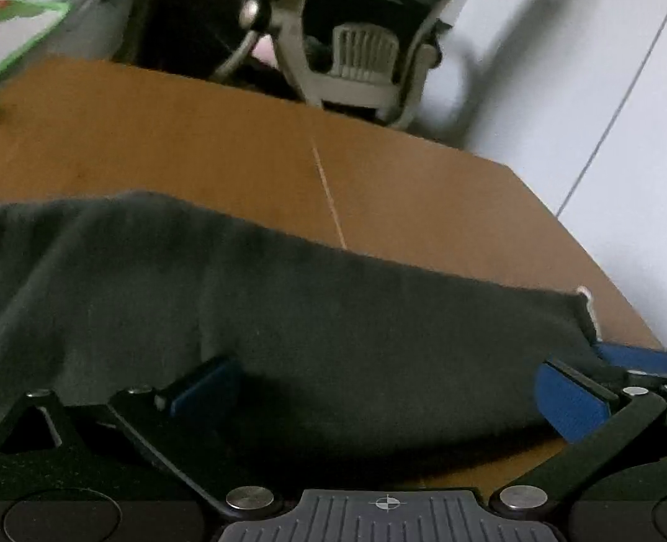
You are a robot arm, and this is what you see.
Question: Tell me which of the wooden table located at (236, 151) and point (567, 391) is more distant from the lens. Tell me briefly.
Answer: The wooden table located at (236, 151), it's more distant.

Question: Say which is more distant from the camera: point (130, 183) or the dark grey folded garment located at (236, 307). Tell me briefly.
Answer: Point (130, 183) sits farther back.

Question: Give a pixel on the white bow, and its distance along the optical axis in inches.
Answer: I can't spot any white bow.

